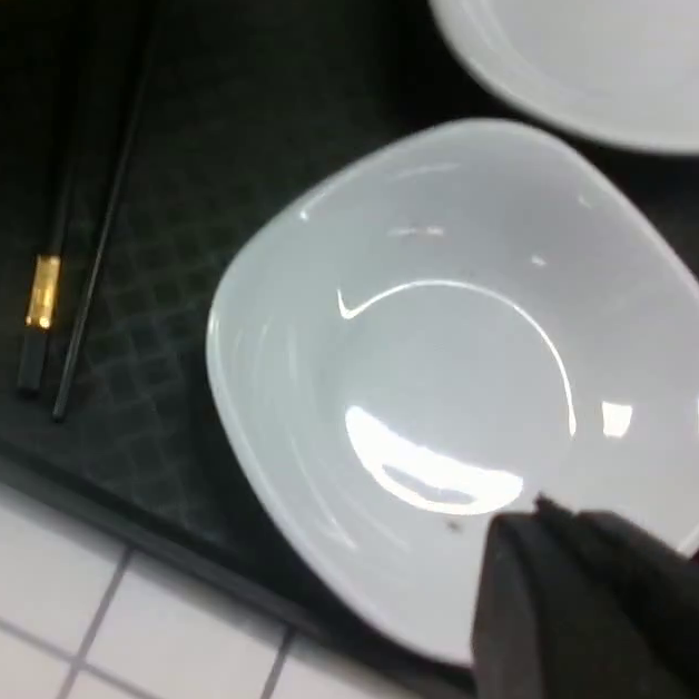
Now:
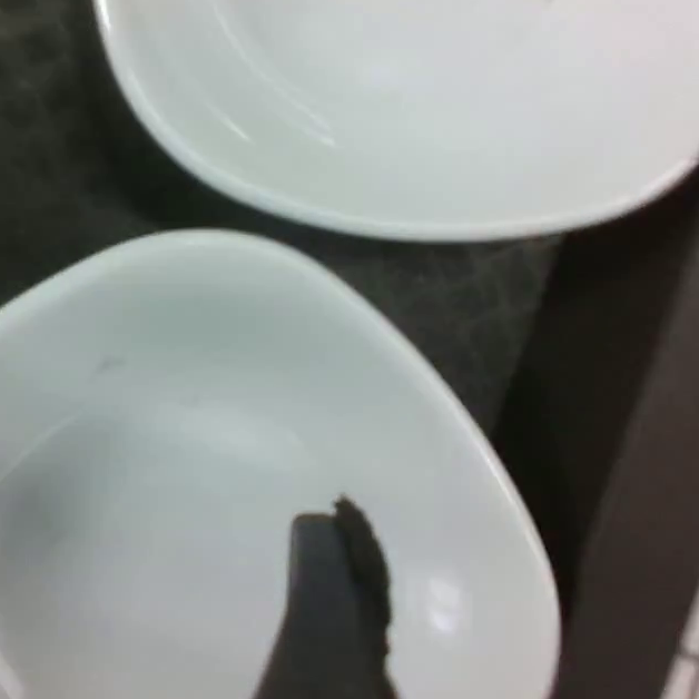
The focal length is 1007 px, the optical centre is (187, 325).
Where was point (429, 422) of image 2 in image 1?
[656, 269]
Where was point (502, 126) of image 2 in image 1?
[690, 108]
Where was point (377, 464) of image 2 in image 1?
[615, 314]
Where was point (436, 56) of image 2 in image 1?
[636, 78]
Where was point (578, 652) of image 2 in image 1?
out of view
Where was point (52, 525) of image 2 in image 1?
[366, 350]
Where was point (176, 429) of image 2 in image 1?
[457, 294]
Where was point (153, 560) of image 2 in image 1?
[439, 387]
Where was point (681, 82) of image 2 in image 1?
out of view
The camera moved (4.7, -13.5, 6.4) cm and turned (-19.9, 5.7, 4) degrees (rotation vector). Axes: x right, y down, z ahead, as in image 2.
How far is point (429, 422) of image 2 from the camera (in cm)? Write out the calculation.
Same point in image 1: (656, 269)
Lens distortion: small
Corrected for the turn = (656, 269) rotated by (19.9, -5.7, -4) degrees = (556, -126)
Parallax in y = -126 - 422 = -548 px
Pixels from centre = -126 - 325 = -451 px
Depth = (focal length · move down - pixels from centre · move ahead) / parallax = (1007 · (-13.5) - (-451) · 6.4) / (-548) = (-13594.5 - (-2886.4)) / (-548) = -10708.1 / (-548) = 19.5 cm
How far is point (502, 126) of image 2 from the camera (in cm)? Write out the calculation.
Same point in image 1: (690, 108)
Lens distortion: small
Corrected for the turn = (690, 108) rotated by (19.9, -5.7, -4) degrees = (605, -322)
Parallax in y = -322 - 126 = -448 px
Pixels from centre = -322 - 325 = -647 px
Depth = (focal length · move down - pixels from centre · move ahead) / parallax = (1007 · (-13.5) - (-647) · 6.4) / (-448) = (-13594.5 - (-4140.8)) / (-448) = -9453.7 / (-448) = 21.1 cm
